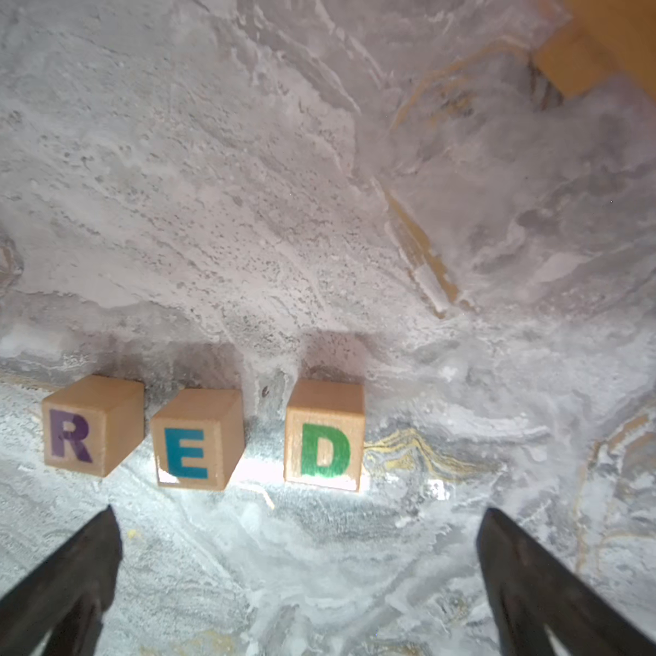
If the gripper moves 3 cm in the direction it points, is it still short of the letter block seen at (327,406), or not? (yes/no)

yes

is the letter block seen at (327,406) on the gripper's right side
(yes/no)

yes

